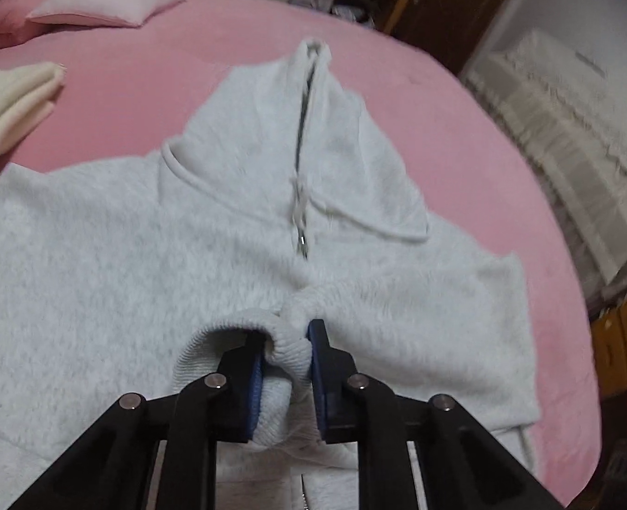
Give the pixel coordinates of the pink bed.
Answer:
(481, 150)

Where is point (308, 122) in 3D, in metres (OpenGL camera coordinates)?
(-0.004, 0.158, -0.314)

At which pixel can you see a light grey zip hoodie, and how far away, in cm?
(111,252), 17.7 cm

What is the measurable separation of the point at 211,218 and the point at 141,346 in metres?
0.116

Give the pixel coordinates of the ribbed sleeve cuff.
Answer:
(290, 358)

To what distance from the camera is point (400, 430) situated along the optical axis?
0.061 m

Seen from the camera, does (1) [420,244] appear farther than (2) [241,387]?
Yes

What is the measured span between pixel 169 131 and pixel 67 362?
25.7 cm

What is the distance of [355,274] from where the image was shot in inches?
9.63

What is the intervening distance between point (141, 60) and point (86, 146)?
10.35 inches

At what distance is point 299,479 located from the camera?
14.9 centimetres

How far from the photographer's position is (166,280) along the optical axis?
0.610 feet

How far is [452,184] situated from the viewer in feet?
1.410

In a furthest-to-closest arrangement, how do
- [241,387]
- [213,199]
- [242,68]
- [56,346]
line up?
1. [242,68]
2. [213,199]
3. [56,346]
4. [241,387]

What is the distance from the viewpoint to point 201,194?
9.12 inches

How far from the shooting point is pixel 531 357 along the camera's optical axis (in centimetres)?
27.7

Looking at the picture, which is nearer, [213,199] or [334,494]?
[334,494]

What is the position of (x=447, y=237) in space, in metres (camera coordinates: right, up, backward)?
(0.165, 0.022, -0.323)

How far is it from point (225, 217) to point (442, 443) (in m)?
0.218

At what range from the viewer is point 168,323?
17.2cm
